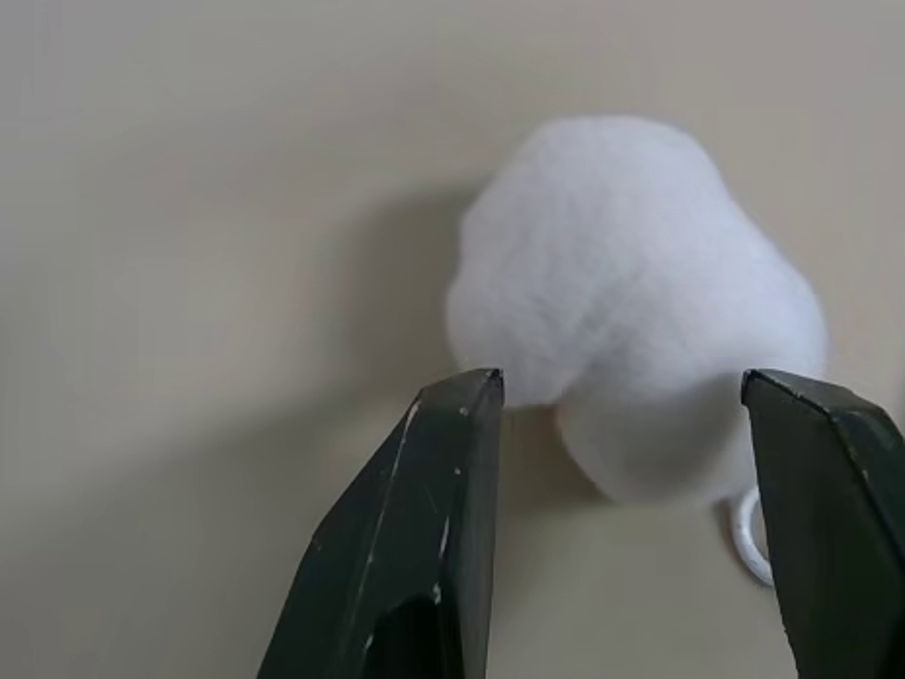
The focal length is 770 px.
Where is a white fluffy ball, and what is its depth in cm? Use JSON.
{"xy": [625, 299], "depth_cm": 10.5}
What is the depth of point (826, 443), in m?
0.079
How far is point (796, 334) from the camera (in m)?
0.121
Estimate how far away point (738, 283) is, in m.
0.112
